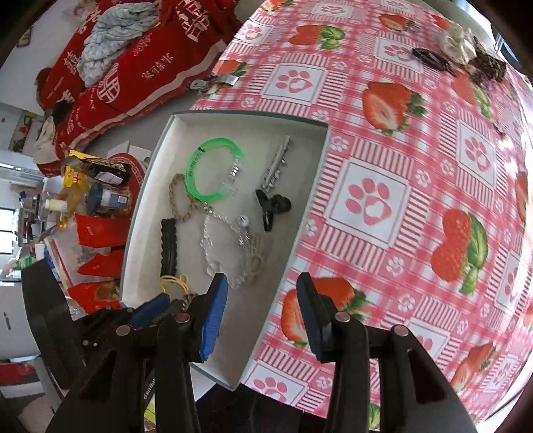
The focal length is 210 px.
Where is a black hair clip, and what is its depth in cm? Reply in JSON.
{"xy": [276, 205], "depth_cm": 18.8}
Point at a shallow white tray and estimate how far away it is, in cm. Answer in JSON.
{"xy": [258, 134], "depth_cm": 21.2}
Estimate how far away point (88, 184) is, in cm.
52.8
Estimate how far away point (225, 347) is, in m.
0.208
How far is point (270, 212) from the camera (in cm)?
19.3
